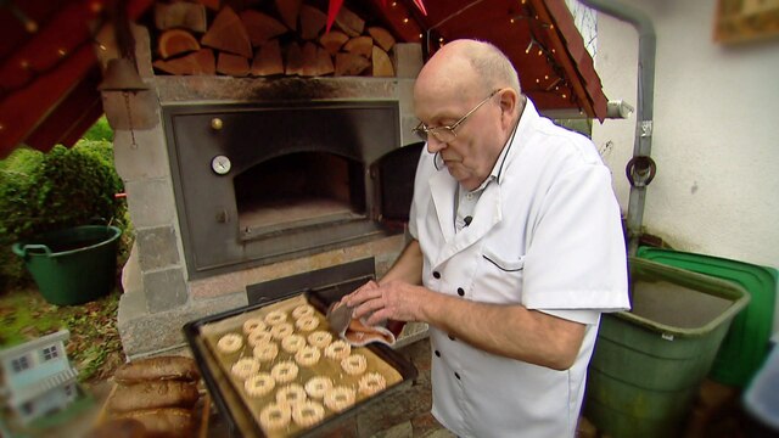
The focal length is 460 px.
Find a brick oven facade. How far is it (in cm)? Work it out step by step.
Pixel: (163, 211)
Edge pixels: (119, 303), (416, 45)
Size in pixels = √((416 - 119)² + (303 - 45)²) = 393 px
Physical size ≈ 146.0 cm
Distance from the camera = focal length · physical size / size in pixels = 460 · 146.0 / 393 = 170.9 cm
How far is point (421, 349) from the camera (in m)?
2.352
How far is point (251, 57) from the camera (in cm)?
169.7
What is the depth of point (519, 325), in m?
1.036
